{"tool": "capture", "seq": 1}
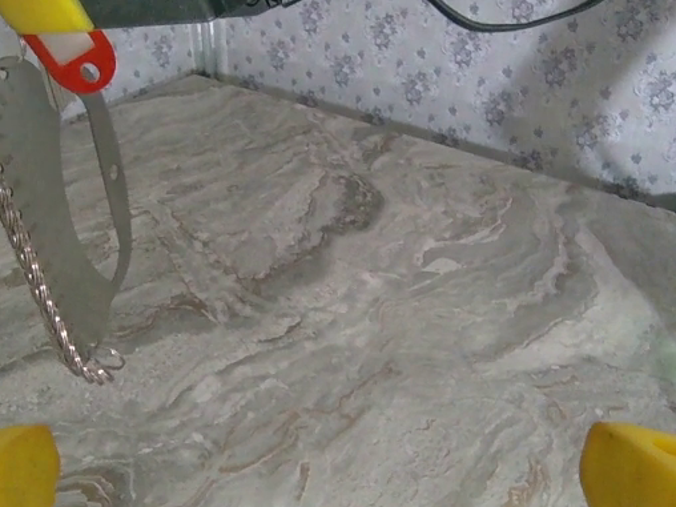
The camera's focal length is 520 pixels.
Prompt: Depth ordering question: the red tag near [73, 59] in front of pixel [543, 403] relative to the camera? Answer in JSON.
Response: {"estimate": true}

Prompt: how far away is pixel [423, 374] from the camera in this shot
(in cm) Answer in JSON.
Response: {"estimate_cm": 37.4}

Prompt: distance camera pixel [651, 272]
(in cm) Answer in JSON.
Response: {"estimate_cm": 48.8}

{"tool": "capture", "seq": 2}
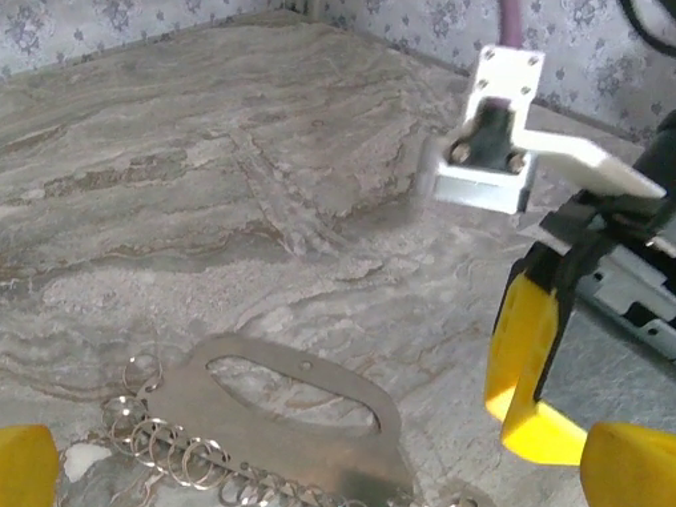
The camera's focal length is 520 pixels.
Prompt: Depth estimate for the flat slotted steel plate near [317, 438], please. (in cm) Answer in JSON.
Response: {"estimate_cm": 27.2}

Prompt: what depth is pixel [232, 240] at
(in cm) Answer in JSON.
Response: {"estimate_cm": 38.0}

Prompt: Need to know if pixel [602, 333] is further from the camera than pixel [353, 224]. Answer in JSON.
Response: {"estimate": false}

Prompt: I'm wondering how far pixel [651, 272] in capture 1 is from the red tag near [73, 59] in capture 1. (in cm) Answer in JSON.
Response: {"estimate_cm": 50.0}

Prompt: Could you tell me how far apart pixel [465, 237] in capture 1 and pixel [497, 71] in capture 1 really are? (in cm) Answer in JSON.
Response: {"estimate_cm": 28.0}

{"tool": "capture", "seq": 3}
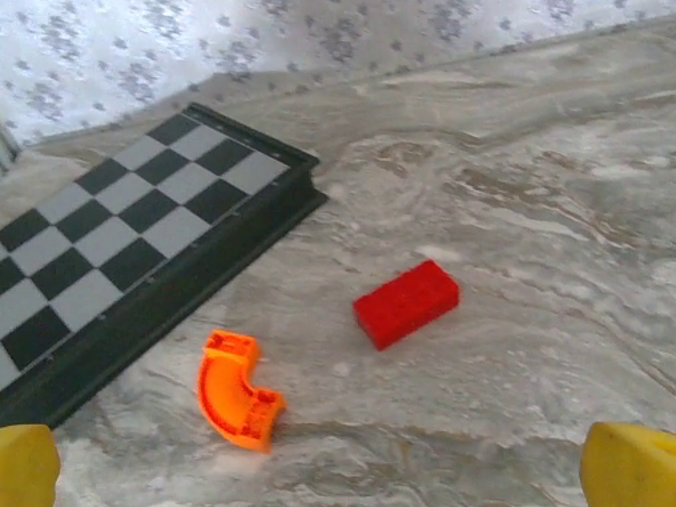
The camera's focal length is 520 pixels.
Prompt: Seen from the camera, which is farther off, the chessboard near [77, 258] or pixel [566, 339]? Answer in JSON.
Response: {"estimate": "chessboard near [77, 258]"}

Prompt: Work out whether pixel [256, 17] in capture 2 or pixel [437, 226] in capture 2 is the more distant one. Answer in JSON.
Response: {"estimate": "pixel [256, 17] in capture 2"}

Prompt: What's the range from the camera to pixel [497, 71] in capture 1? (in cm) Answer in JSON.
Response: {"estimate_cm": 67.1}

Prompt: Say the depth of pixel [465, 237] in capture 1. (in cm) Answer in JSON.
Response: {"estimate_cm": 51.0}

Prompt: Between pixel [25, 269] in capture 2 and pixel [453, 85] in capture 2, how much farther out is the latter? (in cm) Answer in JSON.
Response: {"estimate_cm": 29.8}

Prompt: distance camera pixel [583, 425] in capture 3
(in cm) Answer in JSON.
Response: {"estimate_cm": 28.5}

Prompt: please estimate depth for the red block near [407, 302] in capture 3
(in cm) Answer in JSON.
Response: {"estimate_cm": 33.2}

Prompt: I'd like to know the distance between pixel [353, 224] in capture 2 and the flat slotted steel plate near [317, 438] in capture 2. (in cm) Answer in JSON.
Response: {"estimate_cm": 18.5}

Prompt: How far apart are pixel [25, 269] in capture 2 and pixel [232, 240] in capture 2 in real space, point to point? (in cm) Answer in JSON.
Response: {"estimate_cm": 13.9}

